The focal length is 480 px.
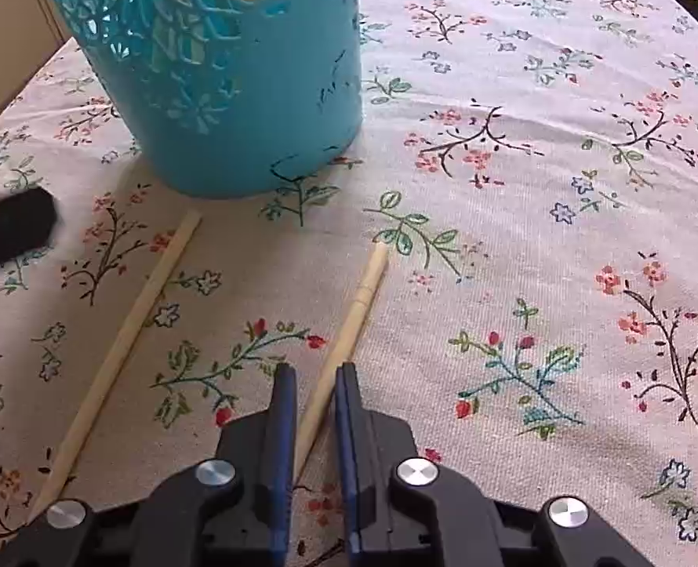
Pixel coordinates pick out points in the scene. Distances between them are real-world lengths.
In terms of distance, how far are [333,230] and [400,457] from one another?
0.310 feet

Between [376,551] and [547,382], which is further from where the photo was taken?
[547,382]

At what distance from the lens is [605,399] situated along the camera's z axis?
4.63 inches

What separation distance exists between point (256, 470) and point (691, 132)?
23.0 centimetres

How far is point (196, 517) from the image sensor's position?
65mm

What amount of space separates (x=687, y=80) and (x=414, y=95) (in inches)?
6.42

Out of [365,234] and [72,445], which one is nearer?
[72,445]

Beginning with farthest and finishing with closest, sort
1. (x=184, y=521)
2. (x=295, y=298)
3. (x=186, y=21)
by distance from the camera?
(x=295, y=298) → (x=186, y=21) → (x=184, y=521)

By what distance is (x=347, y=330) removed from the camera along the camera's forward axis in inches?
5.60

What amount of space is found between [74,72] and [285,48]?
22.8 cm

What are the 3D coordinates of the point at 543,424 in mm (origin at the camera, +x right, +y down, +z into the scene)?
(52, 38, 117)

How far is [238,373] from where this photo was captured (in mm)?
137

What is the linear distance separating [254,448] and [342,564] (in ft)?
0.139

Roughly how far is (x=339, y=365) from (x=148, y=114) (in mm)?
107

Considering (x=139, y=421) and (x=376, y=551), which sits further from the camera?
(x=139, y=421)

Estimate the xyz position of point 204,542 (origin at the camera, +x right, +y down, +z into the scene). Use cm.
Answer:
(-2.1, 3.9, 6.3)

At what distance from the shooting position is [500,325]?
0.451 ft

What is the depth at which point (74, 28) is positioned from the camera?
12.3 centimetres

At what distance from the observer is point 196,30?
0.391 feet

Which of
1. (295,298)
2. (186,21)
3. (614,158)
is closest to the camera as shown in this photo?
(186,21)

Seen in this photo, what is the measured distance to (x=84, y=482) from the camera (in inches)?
4.63

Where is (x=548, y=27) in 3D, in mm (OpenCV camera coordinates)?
(123, -152, 243)

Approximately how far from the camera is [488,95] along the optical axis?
0.205 m
